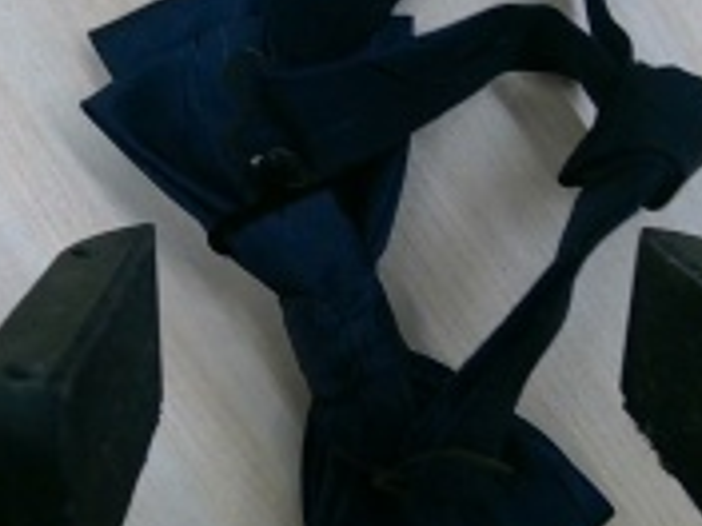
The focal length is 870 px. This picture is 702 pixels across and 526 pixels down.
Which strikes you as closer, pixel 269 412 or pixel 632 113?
pixel 632 113

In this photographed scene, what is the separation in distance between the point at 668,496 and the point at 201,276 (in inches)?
3.51

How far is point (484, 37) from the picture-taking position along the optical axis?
0.441 feet

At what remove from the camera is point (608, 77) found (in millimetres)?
140

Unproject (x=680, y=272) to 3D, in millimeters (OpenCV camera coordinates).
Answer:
(34, 1, 91)

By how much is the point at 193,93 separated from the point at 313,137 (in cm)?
1.9

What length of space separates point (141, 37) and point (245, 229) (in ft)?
0.122

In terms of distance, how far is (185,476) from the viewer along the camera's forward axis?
0.144 metres

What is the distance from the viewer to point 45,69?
14.1cm

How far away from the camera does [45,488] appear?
0.225 ft

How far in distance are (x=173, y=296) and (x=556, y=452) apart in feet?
0.222

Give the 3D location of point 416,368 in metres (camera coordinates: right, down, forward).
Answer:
(0.010, 0.016, 0.136)

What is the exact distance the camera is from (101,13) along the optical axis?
0.142 meters

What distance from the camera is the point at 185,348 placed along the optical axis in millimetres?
144

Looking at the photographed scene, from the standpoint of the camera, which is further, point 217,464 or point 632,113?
point 217,464

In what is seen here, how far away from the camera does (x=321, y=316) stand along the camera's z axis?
0.430 ft

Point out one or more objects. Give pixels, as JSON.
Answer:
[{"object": "dark navy bow tie", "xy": [380, 276]}]
